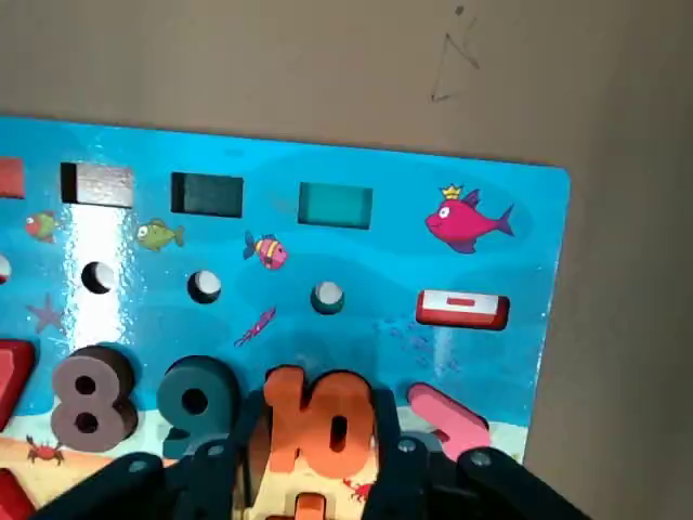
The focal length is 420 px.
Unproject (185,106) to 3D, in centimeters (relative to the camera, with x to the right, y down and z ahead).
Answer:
(-5.6, -5.4, 14.5)

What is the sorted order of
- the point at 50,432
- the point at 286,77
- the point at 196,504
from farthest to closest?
the point at 50,432 → the point at 286,77 → the point at 196,504

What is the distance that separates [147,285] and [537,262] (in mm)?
143

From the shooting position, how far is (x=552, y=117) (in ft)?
0.477

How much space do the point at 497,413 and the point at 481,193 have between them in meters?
0.085

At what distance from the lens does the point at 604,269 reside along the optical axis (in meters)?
0.155

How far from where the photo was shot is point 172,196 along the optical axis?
0.149 m

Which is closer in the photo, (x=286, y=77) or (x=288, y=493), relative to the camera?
(x=286, y=77)

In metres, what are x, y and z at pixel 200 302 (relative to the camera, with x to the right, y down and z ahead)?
(-0.055, 0.015, 0.156)

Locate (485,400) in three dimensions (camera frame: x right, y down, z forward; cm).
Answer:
(5.3, 5.3, 16.1)

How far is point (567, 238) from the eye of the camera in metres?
0.153

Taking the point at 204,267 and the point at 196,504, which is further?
the point at 204,267

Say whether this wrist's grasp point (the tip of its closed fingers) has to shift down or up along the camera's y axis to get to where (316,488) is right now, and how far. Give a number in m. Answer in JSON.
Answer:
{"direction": "down", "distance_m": 0.036}

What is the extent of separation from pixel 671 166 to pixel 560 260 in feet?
0.165

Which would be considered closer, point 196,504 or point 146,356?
point 196,504

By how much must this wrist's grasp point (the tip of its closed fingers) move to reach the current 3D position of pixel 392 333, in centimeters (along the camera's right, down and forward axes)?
(2.5, -2.8, 0.1)

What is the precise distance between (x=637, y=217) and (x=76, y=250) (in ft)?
0.671

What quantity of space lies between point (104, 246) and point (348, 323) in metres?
0.093

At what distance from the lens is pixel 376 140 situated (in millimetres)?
147

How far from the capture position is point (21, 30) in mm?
141

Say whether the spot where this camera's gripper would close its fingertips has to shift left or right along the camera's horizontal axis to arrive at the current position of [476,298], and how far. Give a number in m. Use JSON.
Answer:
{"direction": "right", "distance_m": 0.056}

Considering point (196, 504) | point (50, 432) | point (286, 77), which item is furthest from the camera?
point (50, 432)

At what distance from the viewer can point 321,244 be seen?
151 millimetres

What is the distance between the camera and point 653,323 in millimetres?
158

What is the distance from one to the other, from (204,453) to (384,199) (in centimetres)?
9.6

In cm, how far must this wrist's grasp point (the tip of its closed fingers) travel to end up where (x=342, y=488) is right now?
3.8

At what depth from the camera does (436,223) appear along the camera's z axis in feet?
0.491
